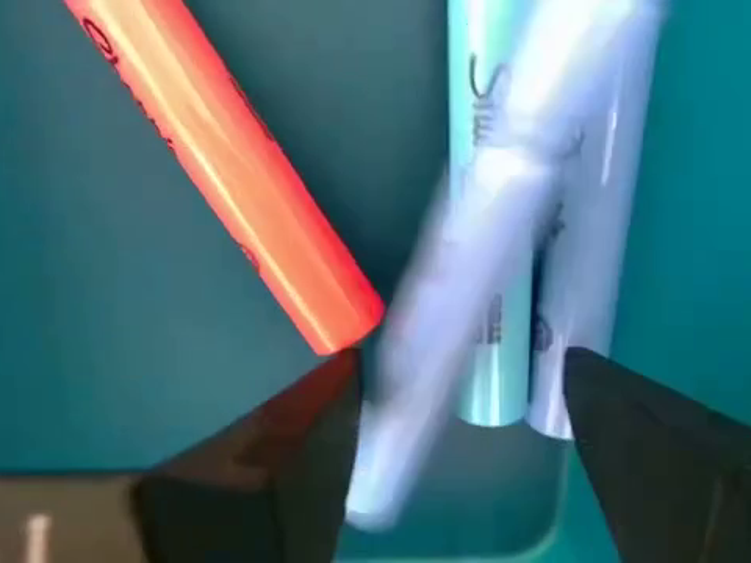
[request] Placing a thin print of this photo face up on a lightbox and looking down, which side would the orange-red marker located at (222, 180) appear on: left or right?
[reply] Left.
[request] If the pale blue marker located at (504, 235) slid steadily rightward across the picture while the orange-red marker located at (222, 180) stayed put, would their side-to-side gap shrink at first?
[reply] No.
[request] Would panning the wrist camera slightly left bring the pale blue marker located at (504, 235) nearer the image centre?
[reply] No.
